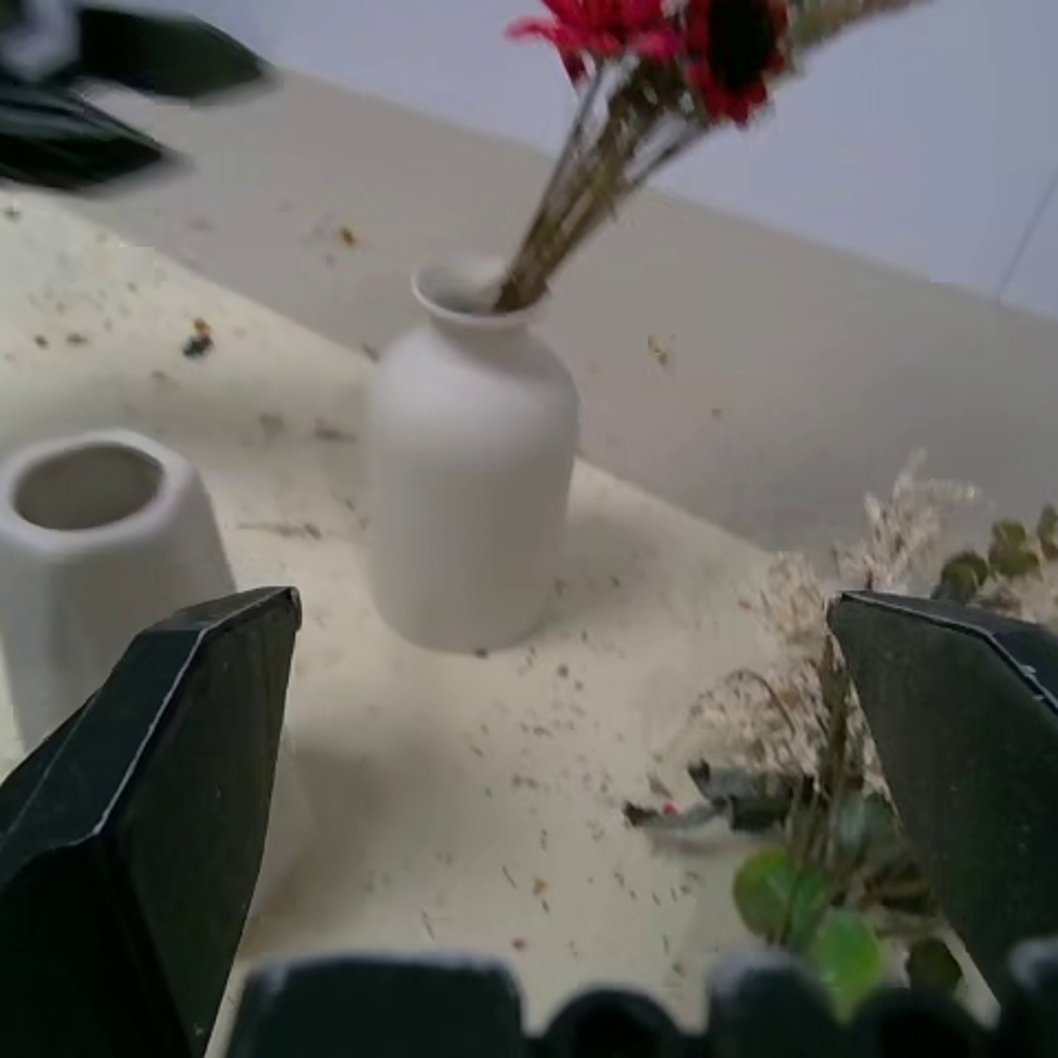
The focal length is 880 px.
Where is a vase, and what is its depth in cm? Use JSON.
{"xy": [474, 406], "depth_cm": 27.9}
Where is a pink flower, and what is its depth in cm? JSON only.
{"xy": [591, 38], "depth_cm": 24.2}
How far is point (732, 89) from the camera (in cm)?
23.5
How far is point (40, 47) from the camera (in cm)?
25.7
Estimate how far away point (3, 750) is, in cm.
29.1
